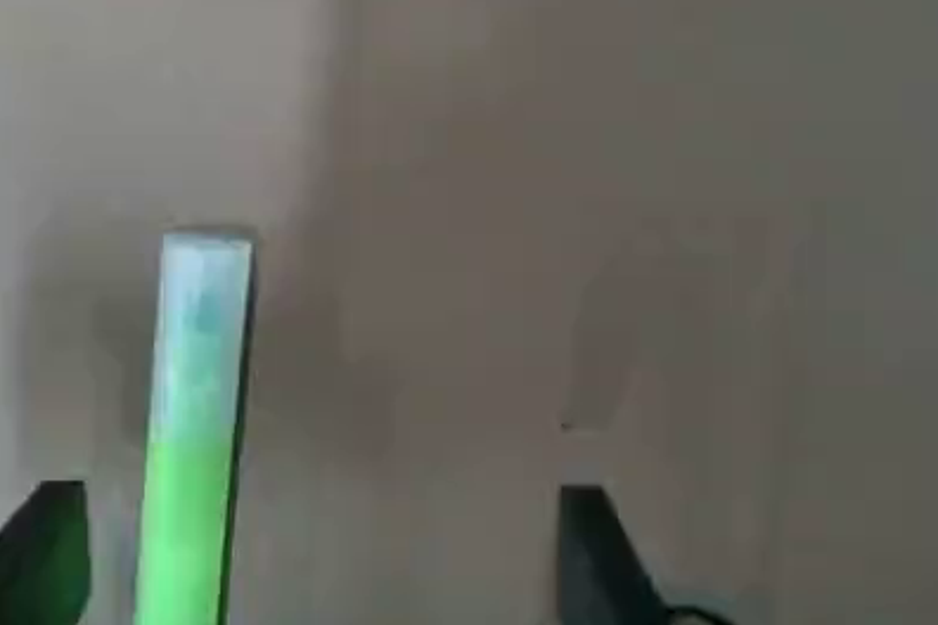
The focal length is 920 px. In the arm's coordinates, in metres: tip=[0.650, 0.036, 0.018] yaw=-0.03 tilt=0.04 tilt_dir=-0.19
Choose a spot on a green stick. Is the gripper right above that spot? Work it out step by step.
Green stick: at (188, 493)
Going straight down, the gripper lands at: (329, 480)
Error right in the image ≈ -0.023 m
Error up in the image ≈ 0.002 m
Image right, in the arm's axes = (cos(yaw), sin(yaw)) = (cos(-0.03), sin(-0.03)) = (1.000, -0.030)
Image up, in the arm's axes = (-sin(yaw), cos(yaw)) = (0.030, 1.000)
Move = error right × image right + error up × image up = -0.023 × (1.000, -0.030) + 0.002 × (0.030, 1.000) = (-0.023, 0.003) m
Goal = tip + move = (0.650, 0.036) + (-0.023, 0.003) = (0.627, 0.039) m
Distance to move = √((-0.023)² + 0.003²) = 0.023 m
Lined up (within 0.02 m)? 0.023 ≥ 0.02, so no
